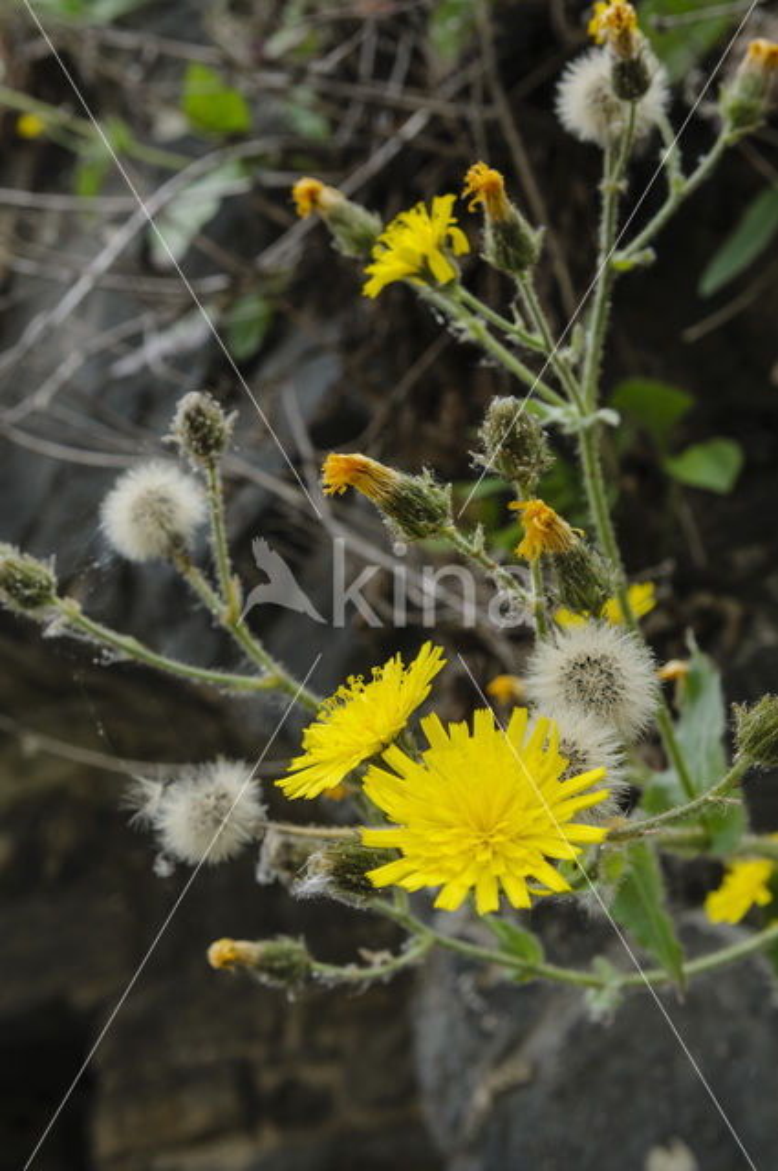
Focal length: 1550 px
Question: Let me know whether the yellow flower at (x=480, y=813) exceeds 5.3 centimeters in width. (Y/N)
Answer: N

Question: So which is further, the green stem at (x=154, y=657) or the white seed head at (x=595, y=679)?
Answer: the green stem

Question: Do you know how wide the white seed head at (x=595, y=679) is in centimetres?
Answer: 1.6 centimeters

Question: How far would I have to move to get from the white seed head at (x=595, y=679) to the green stem at (x=154, y=657) in a straight line in centimetres?
Answer: 6.9 centimeters

Question: What is the depth value of the green leaf at (x=647, y=910) in centimetres?
Answer: 21.9 centimeters

Question: What's the green stem at (x=154, y=657)'s width in centimetres?
Answer: 0.2 centimeters

Question: How wide is the fluffy seed head at (x=204, y=811), for grasping purposes in centimetres?
Answer: 1.8 centimeters

